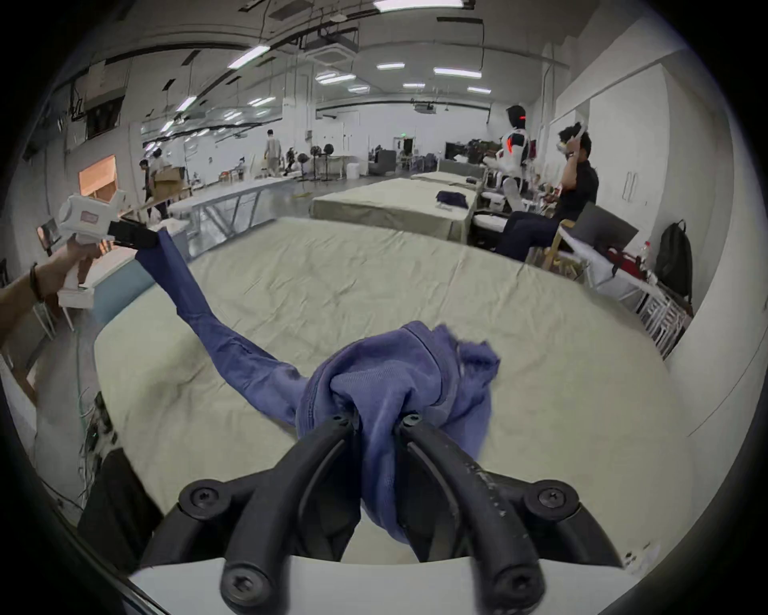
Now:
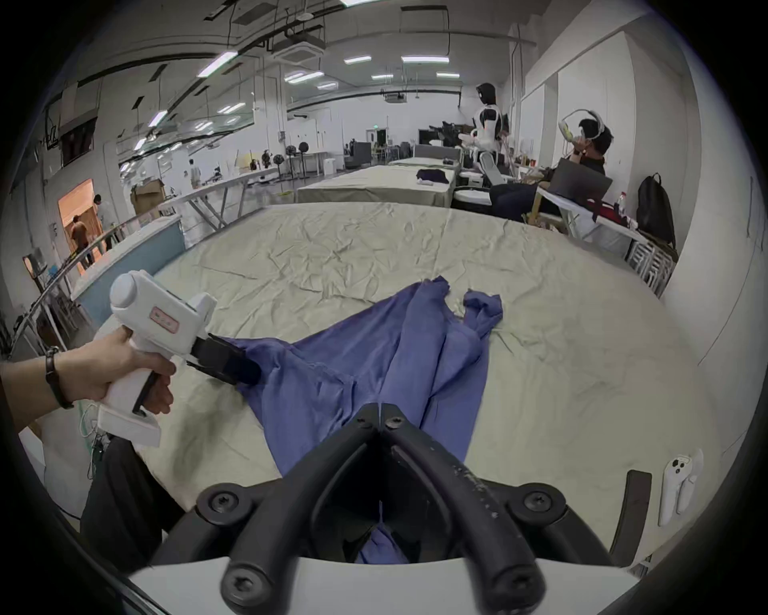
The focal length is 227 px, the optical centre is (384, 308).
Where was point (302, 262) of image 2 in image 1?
[300, 302]
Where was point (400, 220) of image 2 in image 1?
[409, 257]
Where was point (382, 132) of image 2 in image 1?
[409, 141]
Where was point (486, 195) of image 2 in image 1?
[505, 221]
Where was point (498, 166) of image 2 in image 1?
[521, 193]
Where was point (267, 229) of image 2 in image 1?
[273, 250]
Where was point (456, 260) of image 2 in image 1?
[460, 318]
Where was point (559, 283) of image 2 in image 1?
[564, 353]
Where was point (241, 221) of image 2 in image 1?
[249, 233]
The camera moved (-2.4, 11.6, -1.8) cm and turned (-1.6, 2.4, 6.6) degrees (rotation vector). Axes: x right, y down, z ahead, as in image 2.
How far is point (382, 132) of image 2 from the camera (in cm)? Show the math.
In image 1: (409, 141)
Lens distortion: too large to triangulate
Estimated depth ≈ 610.5 cm
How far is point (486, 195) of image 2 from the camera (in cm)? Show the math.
In image 1: (505, 221)
Lens distortion: too large to triangulate
Estimated depth ≈ 191.9 cm
